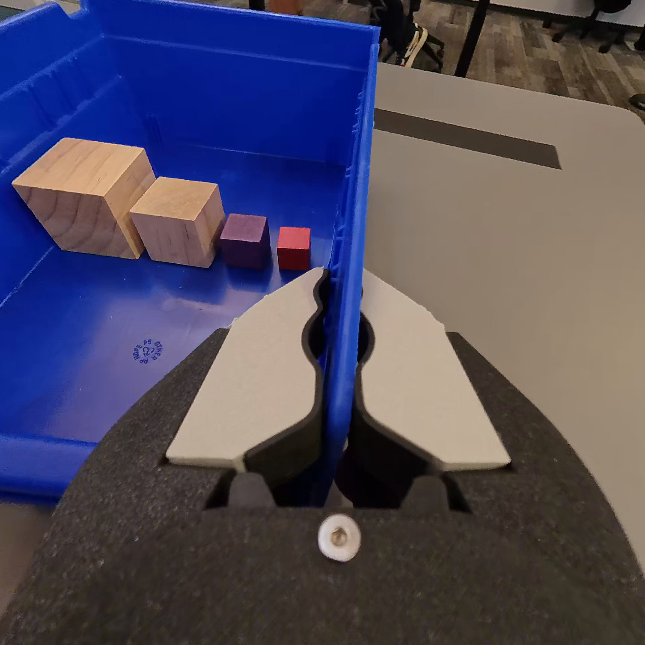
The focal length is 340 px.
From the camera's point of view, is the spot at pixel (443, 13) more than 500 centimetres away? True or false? False
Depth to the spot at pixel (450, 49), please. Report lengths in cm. The spot at pixel (450, 49) sits about 250.8 centimetres away.
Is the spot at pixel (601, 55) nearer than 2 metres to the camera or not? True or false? False
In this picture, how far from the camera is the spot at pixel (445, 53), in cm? The camera is 246.8 centimetres from the spot at pixel (445, 53).
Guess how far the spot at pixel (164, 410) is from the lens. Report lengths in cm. Depth: 7.4 centimetres.
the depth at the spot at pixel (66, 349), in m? Maybe 0.192 metres.
